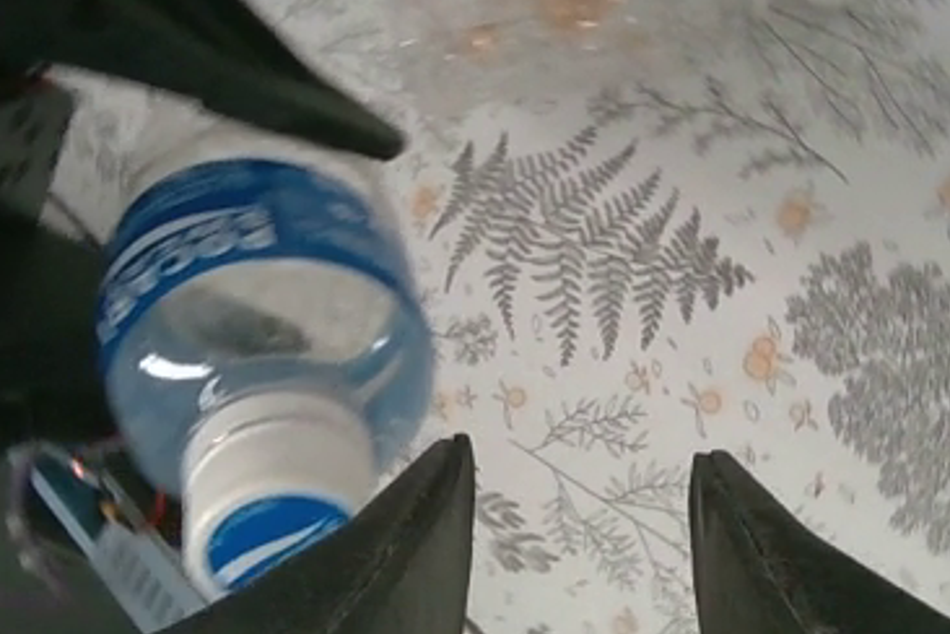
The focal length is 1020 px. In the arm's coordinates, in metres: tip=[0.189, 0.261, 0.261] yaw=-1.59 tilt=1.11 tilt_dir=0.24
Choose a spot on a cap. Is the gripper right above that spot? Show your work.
Cap: pixel (247, 469)
Spot straight below the gripper: (907, 501)
Offset right in the picture ≈ -0.050 m
Offset up in the picture ≈ -0.001 m
Picture right, in the arm's axes = (cos(yaw), sin(yaw)) = (cos(-1.59), sin(-1.59)) = (-0.019, -1.000)
Picture up, in the arm's axes = (-sin(yaw), cos(yaw)) = (1.000, -0.019)
Move = offset right × picture right + offset up × picture up = -0.050 × (-0.019, -1.000) + (-0.001) × (1.000, -0.019) = (0.000, 0.050) m
New position = tip + move = (0.189, 0.261) + (0.000, 0.050) = (0.189, 0.311) m
Length of the move = √(0.000² + 0.050²) = 0.050 m
Lined up (within 0.02 m)? 0.050 ≥ 0.02, so no
